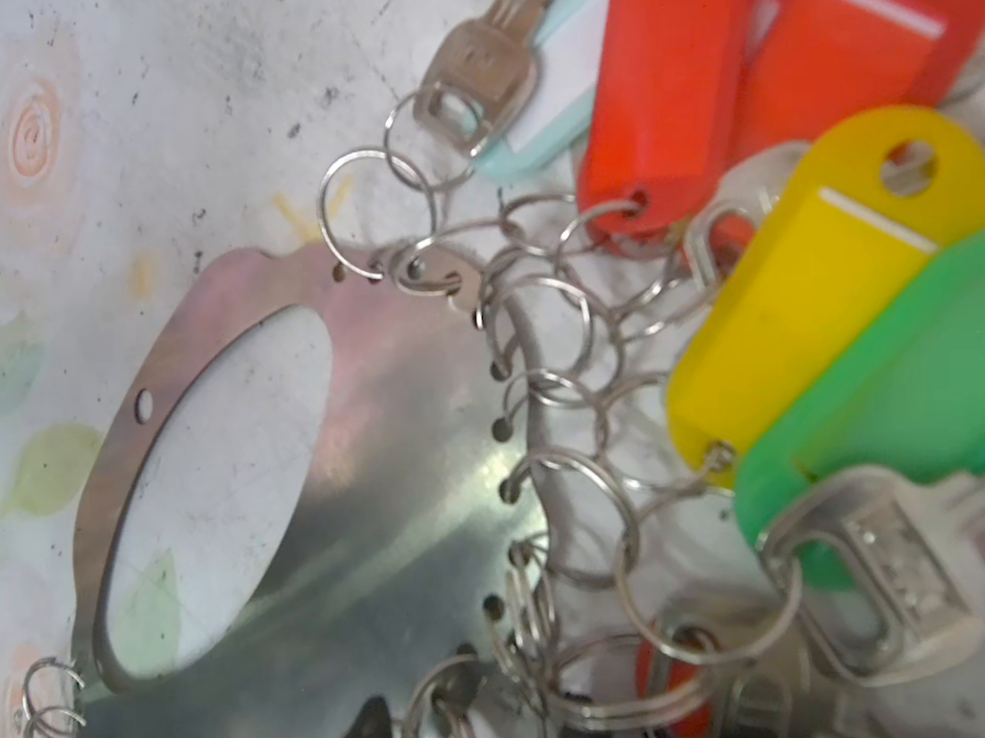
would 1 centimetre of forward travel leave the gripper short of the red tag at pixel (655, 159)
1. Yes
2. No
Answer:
1. Yes
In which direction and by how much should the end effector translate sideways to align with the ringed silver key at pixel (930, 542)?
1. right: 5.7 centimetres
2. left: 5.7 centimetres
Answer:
1. right: 5.7 centimetres
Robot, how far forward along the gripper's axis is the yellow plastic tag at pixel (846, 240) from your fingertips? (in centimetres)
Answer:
1.1 centimetres
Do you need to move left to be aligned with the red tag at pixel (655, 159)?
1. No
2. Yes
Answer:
1. No
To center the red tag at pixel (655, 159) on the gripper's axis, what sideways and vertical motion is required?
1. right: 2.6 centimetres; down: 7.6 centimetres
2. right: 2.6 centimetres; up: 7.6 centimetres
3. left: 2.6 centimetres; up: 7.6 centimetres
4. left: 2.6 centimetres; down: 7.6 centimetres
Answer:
2. right: 2.6 centimetres; up: 7.6 centimetres
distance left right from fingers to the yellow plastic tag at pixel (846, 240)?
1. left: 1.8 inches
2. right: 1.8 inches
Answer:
2. right: 1.8 inches
